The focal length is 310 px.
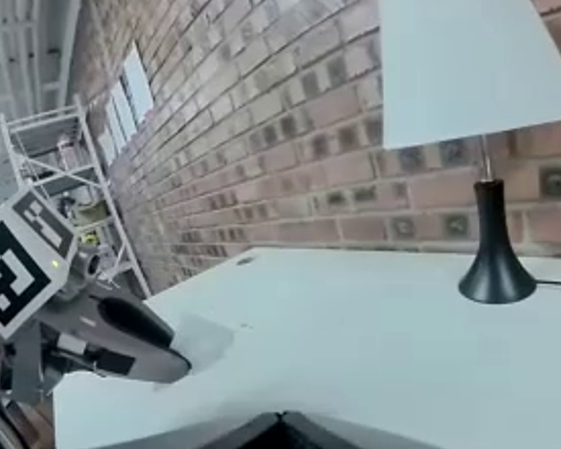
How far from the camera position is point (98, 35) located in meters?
1.465

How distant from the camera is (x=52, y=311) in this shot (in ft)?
0.591

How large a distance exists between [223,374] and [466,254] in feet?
1.373

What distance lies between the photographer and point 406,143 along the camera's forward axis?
0.936 feet

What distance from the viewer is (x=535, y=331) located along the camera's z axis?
0.241m

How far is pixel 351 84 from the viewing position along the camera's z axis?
530mm

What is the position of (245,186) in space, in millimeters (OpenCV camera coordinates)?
(-99, -109, 882)

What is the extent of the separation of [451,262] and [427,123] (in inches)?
10.96

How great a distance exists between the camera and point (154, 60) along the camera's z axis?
106.0cm

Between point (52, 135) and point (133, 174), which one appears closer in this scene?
point (133, 174)

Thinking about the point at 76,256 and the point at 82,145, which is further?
the point at 82,145

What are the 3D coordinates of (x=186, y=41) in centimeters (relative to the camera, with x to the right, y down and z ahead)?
(-28.1, -56.1, 86.4)

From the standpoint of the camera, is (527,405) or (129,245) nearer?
(527,405)

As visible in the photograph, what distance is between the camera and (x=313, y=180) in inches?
26.78

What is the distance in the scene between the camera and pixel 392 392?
23.7cm

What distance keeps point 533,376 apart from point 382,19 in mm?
367

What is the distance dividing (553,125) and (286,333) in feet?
1.478
